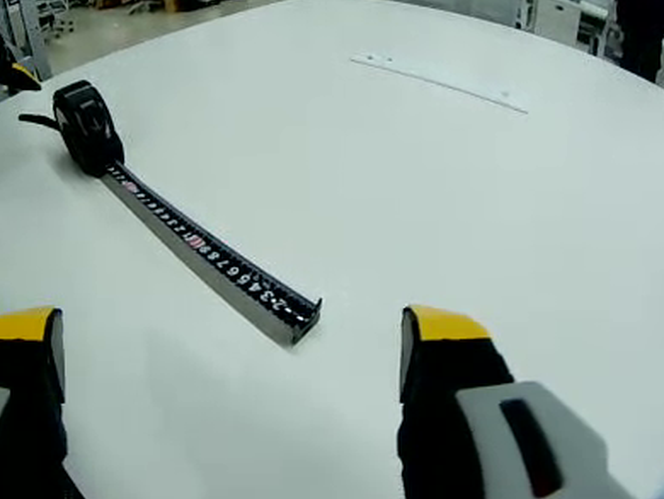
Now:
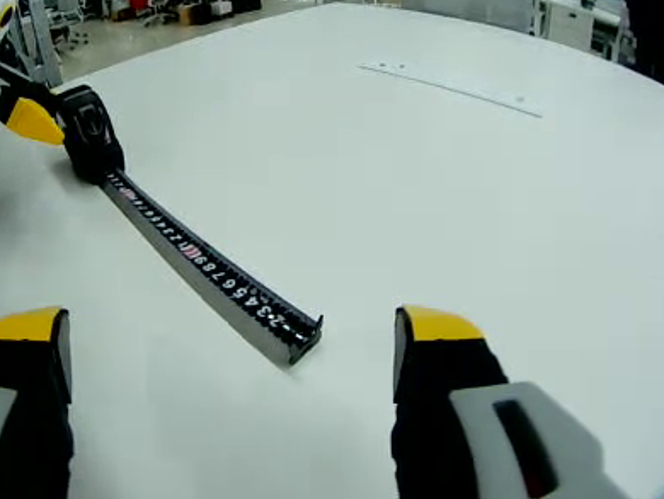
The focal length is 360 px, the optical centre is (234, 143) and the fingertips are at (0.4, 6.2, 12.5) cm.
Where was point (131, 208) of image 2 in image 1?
[134, 200]
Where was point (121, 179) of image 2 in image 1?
[122, 172]
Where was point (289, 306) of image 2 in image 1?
[290, 291]
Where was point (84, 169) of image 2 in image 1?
[85, 163]
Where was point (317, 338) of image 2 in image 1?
[316, 319]
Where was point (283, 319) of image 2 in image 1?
[285, 302]
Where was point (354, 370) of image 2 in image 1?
[352, 349]
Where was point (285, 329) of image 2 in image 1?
[287, 312]
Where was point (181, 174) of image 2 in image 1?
[180, 166]
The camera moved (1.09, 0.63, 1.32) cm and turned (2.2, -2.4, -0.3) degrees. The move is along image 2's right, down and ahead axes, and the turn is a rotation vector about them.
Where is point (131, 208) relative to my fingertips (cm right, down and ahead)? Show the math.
In image 1: (134, 200)
Lens distortion: small
Corrected for the turn = (134, 200) rotated by (-2.2, 2.4, 0.3) degrees = (149, 213)
Parallax in x = 149 - 131 = 18 px
Pixels from centre = 149 - 234 = -85 px
Depth = (focal length * move right - pixels from centre * move ahead) / parallax = (360 * 1.09 - (-85) * 1.32) / 18 = (392.4 - (-112.2)) / 18 = 504.6 / 18 = 28.0 cm
Right of the camera: about -8.3 cm
Down from the camera: about 5.2 cm
Offset = (right, down, depth) - fingertips = (-8.3, 5.2, 28.0) - (0.4, 6.2, 12.5) = (-8.7, -1.0, 15.5) cm
Would the fingertips close on that exact spot? no
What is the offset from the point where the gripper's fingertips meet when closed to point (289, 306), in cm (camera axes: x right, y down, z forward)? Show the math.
In image 1: (290, 291)
Lens distortion: large, but it has little effect on this depth
Corrected for the turn = (290, 291) rotated by (-2.2, 2.4, 0.3) degrees = (306, 309)
Parallax in x = 306 - 289 = 17 px
Pixels from centre = 306 - 234 = 72 px
Depth = (focal length * move right - pixels from centre * move ahead) / parallax = (360 * 1.09 - 72 * 1.32) / 17 = (392.4 - 95.04) / 17 = 297.36 / 17 = 17.5 cm
Right of the camera: about 2.9 cm
Down from the camera: about 8.6 cm
Offset = (right, down, depth) - fingertips = (2.9, 8.6, 17.5) - (0.4, 6.2, 12.5) = (2.5, 2.4, 5.0) cm
Would the fingertips close on that exact spot? no
